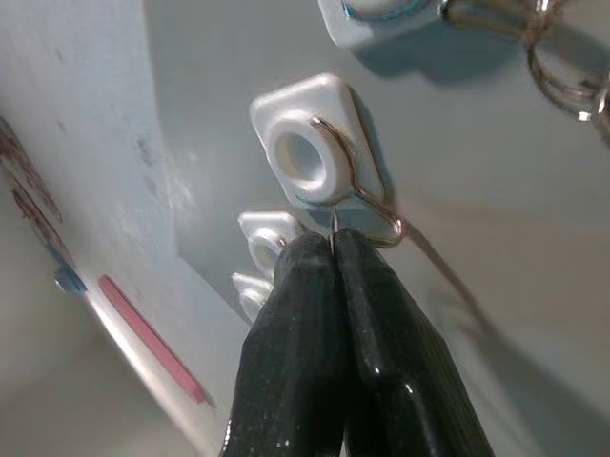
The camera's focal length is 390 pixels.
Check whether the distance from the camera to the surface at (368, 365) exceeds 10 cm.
nope
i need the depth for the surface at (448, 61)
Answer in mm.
The depth is 80 mm.
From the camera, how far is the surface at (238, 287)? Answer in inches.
The camera is 9.4 in from the surface at (238, 287).
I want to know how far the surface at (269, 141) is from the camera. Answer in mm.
Somewhere near 127 mm.
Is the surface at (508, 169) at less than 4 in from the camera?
yep
